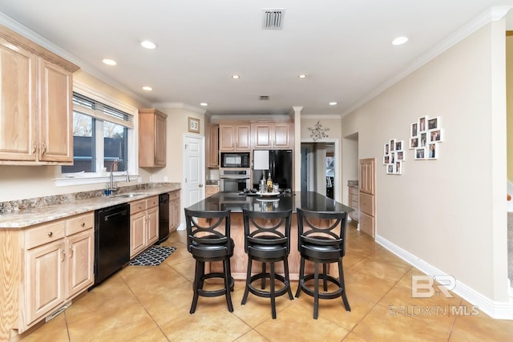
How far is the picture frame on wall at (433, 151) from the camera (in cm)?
272.7
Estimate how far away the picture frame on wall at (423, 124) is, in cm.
287.7
